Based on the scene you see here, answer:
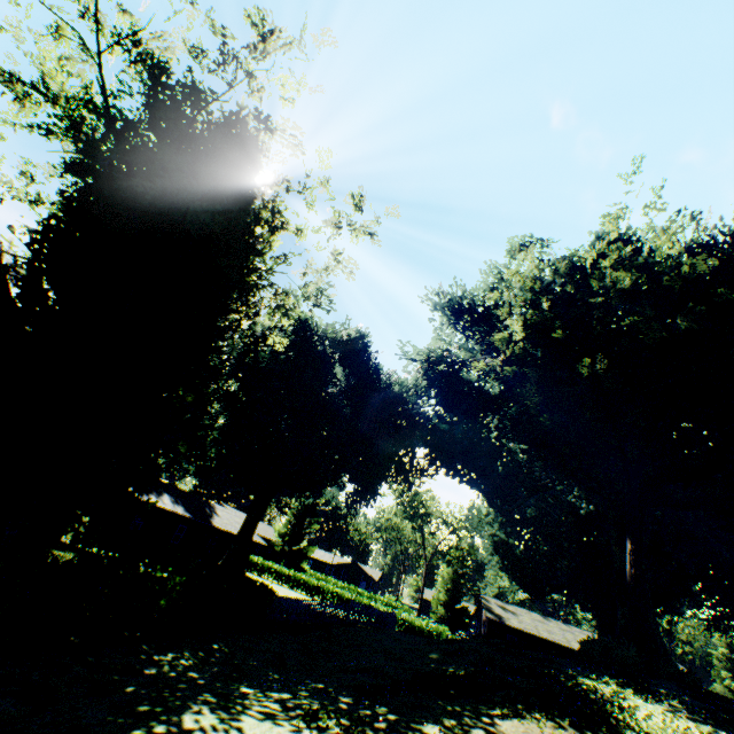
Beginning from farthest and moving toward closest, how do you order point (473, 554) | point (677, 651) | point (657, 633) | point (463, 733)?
point (677, 651), point (473, 554), point (657, 633), point (463, 733)

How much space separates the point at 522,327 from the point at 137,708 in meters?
24.6

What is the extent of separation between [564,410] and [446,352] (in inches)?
474

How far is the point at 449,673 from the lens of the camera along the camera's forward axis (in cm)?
1380

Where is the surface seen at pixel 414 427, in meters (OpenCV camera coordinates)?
(4.21, 5.33, 32.50)

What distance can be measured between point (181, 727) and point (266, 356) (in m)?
30.4

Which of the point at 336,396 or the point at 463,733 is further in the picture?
the point at 336,396

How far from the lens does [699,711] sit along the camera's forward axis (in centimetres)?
1177

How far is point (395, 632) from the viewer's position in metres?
25.8

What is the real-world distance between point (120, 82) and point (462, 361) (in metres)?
24.5

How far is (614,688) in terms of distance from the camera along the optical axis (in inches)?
515

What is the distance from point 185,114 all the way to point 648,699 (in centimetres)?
2520

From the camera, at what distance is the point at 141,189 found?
10.5 metres

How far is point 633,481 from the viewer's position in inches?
837

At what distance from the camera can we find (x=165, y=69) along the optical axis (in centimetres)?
1187

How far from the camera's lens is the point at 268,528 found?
6988 centimetres

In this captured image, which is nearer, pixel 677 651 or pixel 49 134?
pixel 49 134

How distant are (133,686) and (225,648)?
20.5ft

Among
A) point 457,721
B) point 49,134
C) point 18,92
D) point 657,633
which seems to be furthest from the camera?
point 657,633

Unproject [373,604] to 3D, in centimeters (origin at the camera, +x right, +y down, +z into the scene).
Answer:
(74, 2802, 4322)

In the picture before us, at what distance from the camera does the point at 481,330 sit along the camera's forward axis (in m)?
32.3

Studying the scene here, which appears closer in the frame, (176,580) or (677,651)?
(176,580)

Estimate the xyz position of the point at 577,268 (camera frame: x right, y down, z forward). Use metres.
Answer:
(15.72, -7.32, 27.41)
